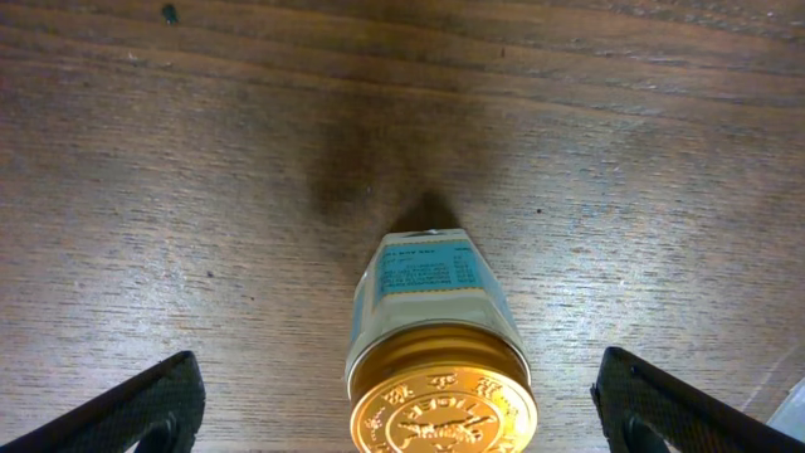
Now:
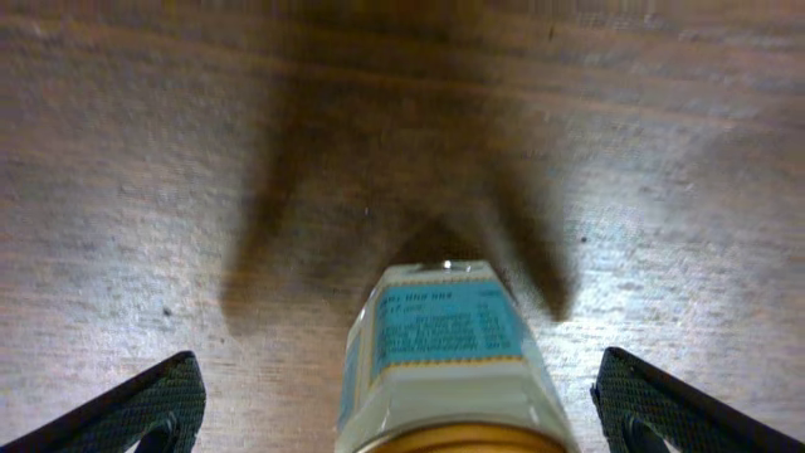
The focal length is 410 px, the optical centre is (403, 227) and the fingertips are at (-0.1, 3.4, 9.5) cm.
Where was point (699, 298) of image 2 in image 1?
[636, 260]
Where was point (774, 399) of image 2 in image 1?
[708, 349]
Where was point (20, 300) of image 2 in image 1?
[97, 264]
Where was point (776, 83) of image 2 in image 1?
[672, 88]
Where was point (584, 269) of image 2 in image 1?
[541, 236]
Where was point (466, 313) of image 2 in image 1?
[444, 262]
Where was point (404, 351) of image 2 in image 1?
[397, 286]
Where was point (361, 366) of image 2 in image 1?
[366, 305]
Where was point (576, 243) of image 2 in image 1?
[533, 214]
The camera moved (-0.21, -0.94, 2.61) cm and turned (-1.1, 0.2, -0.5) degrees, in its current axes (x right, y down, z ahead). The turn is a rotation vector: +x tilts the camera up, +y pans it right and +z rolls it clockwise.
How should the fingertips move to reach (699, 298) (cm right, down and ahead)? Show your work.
In image 1: (636, 260)
Lens distortion: small
Without the rotation = (636, 260) rotated by (1.1, -0.2, 0.5) degrees = (634, 254)
Shift in x = 634 - 699 = -65 px
Pixels from centre = 634 - 403 = 231 px
Depth = (focal length * move right - pixels from centre * move ahead) / shift = (410 * (-0.21) - 231 * 2.61) / (-65) = (-86.1 - 602.91) / (-65) = -689.01 / (-65) = 10.6 cm
Right of the camera ~ 7.8 cm
Down from the camera ~ 1.9 cm
From the fingertips = (right, down, depth) - fingertips = (7.8, 1.9, 10.6) - (-0.1, 3.4, 9.5) = (7.9, -1.5, 1.1) cm
Between the fingers? no
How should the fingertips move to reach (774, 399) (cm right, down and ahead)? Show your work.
In image 1: (708, 349)
Lens distortion: small
Without the rotation = (708, 349) rotated by (1.1, -0.2, 0.5) degrees = (703, 343)
Shift in x = 703 - 774 = -71 px
Pixels from centre = 703 - 403 = 300 px
Depth = (focal length * move right - pixels from centre * move ahead) / shift = (410 * (-0.21) - 300 * 2.61) / (-71) = (-86.1 - 783) / (-71) = -869.1 / (-71) = 12.2 cm
Right of the camera ~ 11.2 cm
Down from the camera ~ 5.2 cm
From the fingertips = (right, down, depth) - fingertips = (11.2, 5.2, 12.2) - (-0.1, 3.4, 9.5) = (11.3, 1.8, 2.7) cm
Between the fingers? no
